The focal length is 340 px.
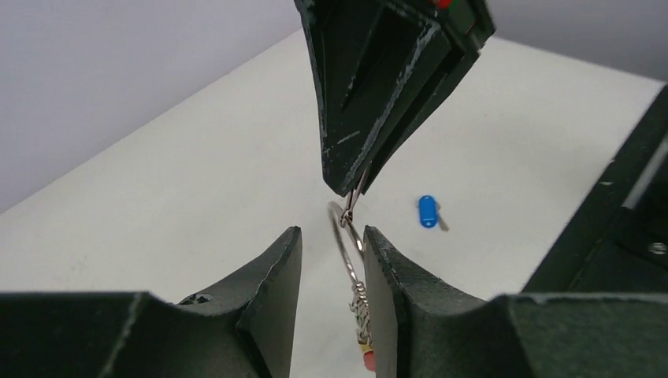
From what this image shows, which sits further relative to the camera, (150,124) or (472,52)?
(150,124)

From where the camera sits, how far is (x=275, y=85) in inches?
27.80

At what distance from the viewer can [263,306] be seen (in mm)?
70

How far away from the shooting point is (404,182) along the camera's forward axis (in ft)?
1.64

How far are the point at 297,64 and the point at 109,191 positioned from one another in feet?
1.45

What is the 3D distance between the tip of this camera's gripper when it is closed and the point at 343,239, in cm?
31.1

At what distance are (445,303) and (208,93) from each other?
76.2cm

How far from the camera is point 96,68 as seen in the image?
591 millimetres

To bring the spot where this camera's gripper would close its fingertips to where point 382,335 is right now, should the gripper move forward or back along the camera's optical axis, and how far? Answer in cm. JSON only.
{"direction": "back", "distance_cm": 5.9}

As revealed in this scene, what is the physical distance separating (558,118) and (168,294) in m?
0.63

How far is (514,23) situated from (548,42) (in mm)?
78

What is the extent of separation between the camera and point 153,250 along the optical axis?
49.2 cm

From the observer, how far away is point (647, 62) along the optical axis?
1.946 feet

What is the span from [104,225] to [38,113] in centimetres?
22.8

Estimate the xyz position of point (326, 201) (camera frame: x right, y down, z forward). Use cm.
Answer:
(-1.7, 1.3, 50.0)

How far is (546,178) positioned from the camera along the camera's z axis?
0.47m

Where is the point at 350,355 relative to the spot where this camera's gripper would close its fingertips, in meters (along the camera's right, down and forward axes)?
(0.015, 0.158, 0.218)

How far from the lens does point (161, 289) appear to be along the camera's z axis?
451mm

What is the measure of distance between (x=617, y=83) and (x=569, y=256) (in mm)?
356

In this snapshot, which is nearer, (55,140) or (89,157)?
(55,140)

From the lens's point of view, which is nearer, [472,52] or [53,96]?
[472,52]

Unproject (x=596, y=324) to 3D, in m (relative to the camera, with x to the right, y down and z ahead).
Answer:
(0.024, 0.012, 0.032)

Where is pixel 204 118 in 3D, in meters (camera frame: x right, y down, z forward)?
(-0.264, -0.146, 0.673)

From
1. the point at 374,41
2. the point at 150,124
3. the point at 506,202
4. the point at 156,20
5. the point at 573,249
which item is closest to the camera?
the point at 374,41

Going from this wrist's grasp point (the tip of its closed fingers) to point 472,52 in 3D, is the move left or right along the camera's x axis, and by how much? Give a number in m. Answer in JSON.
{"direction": "right", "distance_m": 0.064}

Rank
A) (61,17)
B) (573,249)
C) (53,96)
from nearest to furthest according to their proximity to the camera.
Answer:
1. (573,249)
2. (61,17)
3. (53,96)

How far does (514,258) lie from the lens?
0.41 meters
